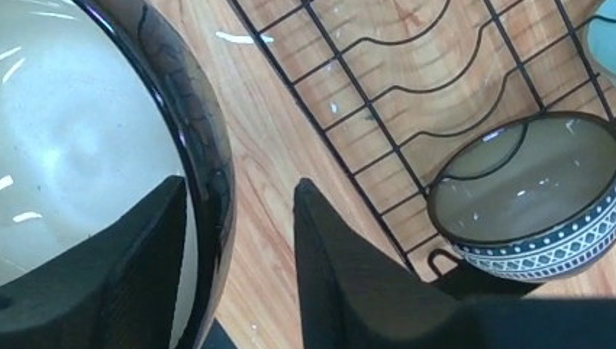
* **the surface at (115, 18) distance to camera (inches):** 4.3
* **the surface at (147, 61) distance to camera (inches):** 4.4
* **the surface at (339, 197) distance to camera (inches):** 16.4
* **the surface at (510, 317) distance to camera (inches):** 1.4
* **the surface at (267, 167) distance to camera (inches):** 15.6
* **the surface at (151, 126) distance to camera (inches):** 6.5
